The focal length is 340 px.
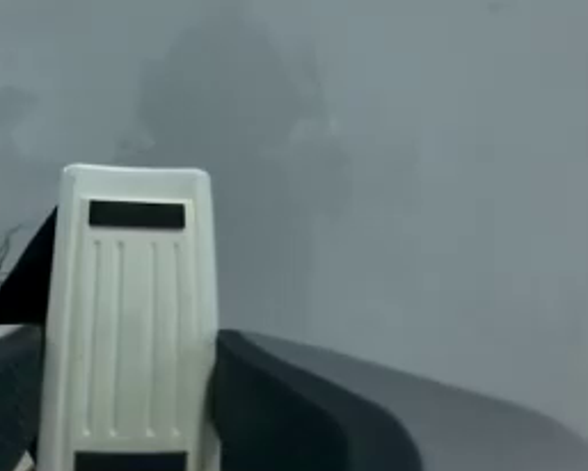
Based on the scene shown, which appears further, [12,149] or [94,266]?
[12,149]

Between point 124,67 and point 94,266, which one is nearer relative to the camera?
point 94,266

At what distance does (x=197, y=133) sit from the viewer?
320 millimetres

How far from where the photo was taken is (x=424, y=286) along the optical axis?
34.7 centimetres

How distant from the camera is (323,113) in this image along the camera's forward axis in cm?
31.2

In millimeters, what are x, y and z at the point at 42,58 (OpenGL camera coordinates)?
(-290, 214, -302)

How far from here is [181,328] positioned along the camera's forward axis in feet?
0.32

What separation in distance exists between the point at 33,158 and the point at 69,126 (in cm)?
7.6

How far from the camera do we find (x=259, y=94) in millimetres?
309

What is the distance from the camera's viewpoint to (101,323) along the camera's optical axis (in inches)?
3.46

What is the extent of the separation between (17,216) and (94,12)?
294 mm

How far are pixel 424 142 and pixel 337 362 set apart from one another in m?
0.28

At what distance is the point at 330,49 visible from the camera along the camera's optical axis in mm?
297

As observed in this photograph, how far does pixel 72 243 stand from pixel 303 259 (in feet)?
0.88

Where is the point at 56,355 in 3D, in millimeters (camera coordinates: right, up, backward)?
(-61, -37, -80)

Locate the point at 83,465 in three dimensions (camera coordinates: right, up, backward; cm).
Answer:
(-5.1, -7.0, -8.1)

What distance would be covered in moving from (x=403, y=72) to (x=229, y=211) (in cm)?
20.1

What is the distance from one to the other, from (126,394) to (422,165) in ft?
0.98

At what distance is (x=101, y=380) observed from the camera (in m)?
0.09

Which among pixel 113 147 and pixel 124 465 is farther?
pixel 113 147

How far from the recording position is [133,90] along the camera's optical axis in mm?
311
